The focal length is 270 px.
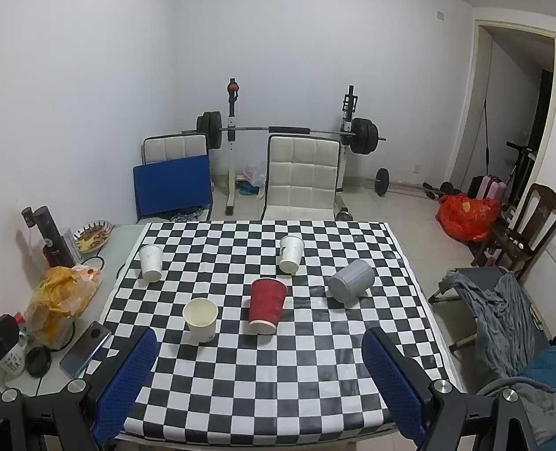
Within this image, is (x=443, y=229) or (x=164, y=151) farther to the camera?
(x=443, y=229)

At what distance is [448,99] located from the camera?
93.83 inches

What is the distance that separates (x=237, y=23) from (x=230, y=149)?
1216 mm

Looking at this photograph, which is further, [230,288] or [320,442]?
[230,288]

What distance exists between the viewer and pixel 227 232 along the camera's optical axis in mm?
922

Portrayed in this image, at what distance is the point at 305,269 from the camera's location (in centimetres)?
79.4

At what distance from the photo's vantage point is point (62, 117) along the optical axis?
2.339ft

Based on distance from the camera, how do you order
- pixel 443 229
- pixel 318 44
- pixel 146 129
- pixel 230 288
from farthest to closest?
pixel 443 229 → pixel 318 44 → pixel 146 129 → pixel 230 288

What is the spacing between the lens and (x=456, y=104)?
2416mm

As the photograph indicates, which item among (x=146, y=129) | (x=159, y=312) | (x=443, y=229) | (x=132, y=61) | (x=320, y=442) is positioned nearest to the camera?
(x=320, y=442)

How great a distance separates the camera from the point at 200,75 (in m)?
2.133

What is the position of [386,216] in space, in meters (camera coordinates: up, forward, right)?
(0.107, 2.511, 1.066)

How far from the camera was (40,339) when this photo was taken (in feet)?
1.405

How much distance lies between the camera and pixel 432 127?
2.590 metres

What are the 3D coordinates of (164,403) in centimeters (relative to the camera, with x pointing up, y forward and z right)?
(-36.5, 43.3, -23.2)

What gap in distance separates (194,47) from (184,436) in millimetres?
2641

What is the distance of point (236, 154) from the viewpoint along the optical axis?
8.535 feet

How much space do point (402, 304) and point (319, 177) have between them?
101.5 cm

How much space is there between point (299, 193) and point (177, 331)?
1.187 m

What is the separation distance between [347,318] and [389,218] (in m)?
2.084

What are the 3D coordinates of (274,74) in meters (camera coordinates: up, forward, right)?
(1.393, 2.217, -0.006)

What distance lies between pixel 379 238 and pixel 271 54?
2.020 metres

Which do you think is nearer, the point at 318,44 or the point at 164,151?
the point at 164,151
